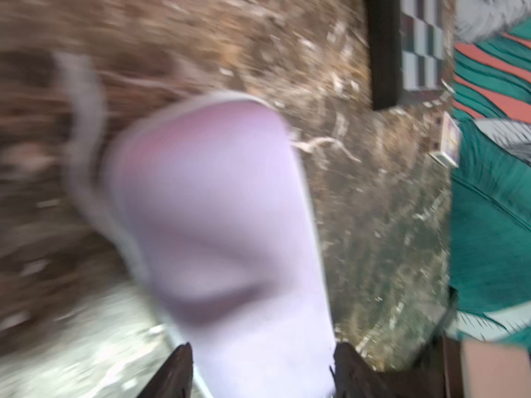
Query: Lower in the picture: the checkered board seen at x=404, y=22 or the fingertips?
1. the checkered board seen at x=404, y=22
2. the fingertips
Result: 2.
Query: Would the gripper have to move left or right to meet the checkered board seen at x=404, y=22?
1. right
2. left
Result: 1.
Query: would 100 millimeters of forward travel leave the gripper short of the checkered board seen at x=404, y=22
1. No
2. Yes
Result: 2.
